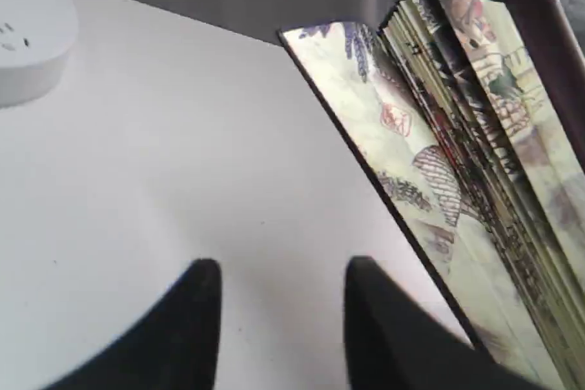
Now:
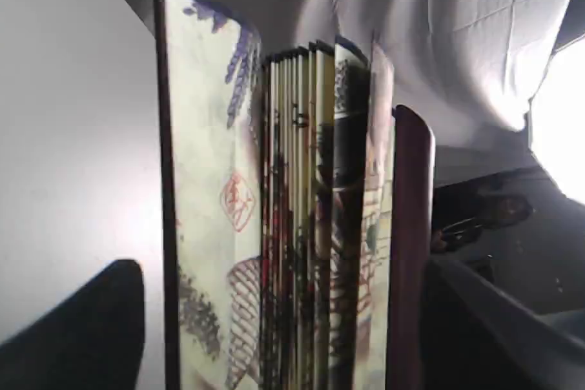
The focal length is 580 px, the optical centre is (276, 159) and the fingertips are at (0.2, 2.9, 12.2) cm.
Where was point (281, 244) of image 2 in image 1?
[448, 130]
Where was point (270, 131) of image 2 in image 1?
[405, 69]
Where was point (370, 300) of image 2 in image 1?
[527, 128]
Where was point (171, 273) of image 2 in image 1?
[369, 172]
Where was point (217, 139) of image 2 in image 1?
[360, 91]
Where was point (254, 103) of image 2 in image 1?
[377, 59]
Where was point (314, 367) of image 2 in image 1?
[504, 188]
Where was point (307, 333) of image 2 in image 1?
[489, 171]
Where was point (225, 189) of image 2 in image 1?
[382, 116]
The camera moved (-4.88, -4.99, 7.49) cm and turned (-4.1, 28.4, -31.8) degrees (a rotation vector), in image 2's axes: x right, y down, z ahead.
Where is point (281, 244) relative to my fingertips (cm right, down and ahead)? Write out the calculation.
Match in image 1: (448, 130)
Lens distortion: small
Without the rotation = (448, 130) rotated by (4.1, -28.4, 31.8) degrees = (170, 106)
Disparity in y = 106 − 244 = -138 px
Pixels from centre = 106 − 159 = -53 px
Depth = (focal length × move down − pixels from centre × move ahead) / disparity = (580 × (-4.99) − (-53) × 7.49) / (-138) = (-2894.2 − (-396.97)) / (-138) = -2497.23 / (-138) = 18.1 cm
Right of the camera = (x − centre x) × depth / focal length = (281 − 276) × 18.1 / 580 = 0.2 cm
Down from the camera = (y − centre y) × depth / focal length = (244 − 159) × 18.1 / 580 = 2.7 cm
Offset = (right, down, depth) − fingertips = (0.2, 2.7, 18.1) − (0.2, 2.9, 12.2) = (0.0, -0.2, 5.9) cm
Between the fingers? no
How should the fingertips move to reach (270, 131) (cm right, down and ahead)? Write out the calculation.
Match in image 1: (405, 69)
Lens distortion: small
Without the rotation = (405, 69) rotated by (4.1, -28.4, 31.8) degrees = (167, 31)
Disparity in x = 167 − 270 = -103 px
Pixels from centre = 167 − 276 = -109 px
Depth = (focal length × move right − pixels from centre × move ahead) / disparity = (580 × (-4.88) − (-109) × 7.49) / (-103) = (-2830.4 − (-816.41)) / (-103) = -2013.99 / (-103) = 19.6 cm
Right of the camera = (x − centre x) × depth / focal length = (270 − 276) × 19.6 / 580 = -0.2 cm
Down from the camera = (y − centre y) × depth / focal length = (131 − 159) × 19.6 / 580 = -0.9 cm
Offset = (right, down, depth) − fingertips = (-0.2, -0.9, 19.6) − (0.2, 2.9, 12.2) = (-0.4, -3.8, 7.4) cm
Between the fingers? no
